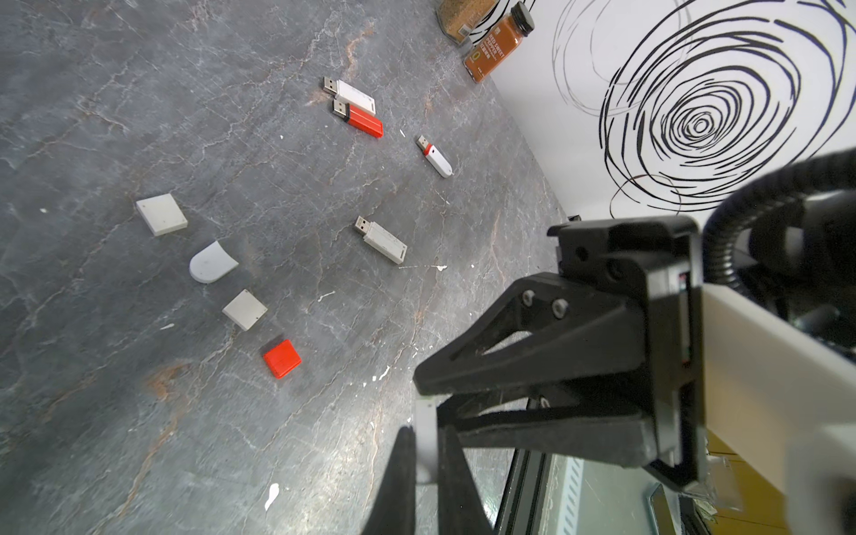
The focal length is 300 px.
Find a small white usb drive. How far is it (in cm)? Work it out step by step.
Position in the image: (429, 149)
Endpoints: (418, 138), (450, 175)
Size in pixels = sqrt((450 - 418)^2 + (175 - 138)^2) = 49 px
Physical size ≈ 5.6 cm
Distance = focal length * physical size / size in pixels = 300 * 5.6 / 49 = 34.3 cm
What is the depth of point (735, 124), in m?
0.493
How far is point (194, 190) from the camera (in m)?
0.187
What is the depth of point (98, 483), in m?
0.130
